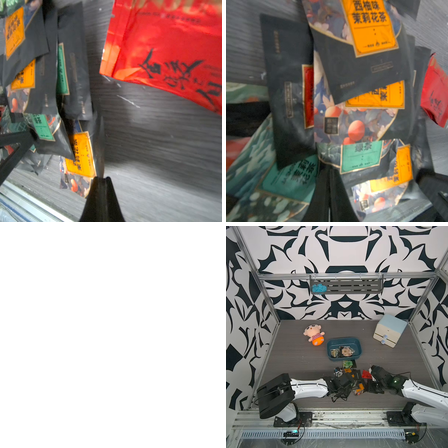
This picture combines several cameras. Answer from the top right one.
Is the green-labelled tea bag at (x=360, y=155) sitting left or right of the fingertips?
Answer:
right
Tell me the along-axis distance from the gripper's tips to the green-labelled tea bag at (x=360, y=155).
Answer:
6 millimeters
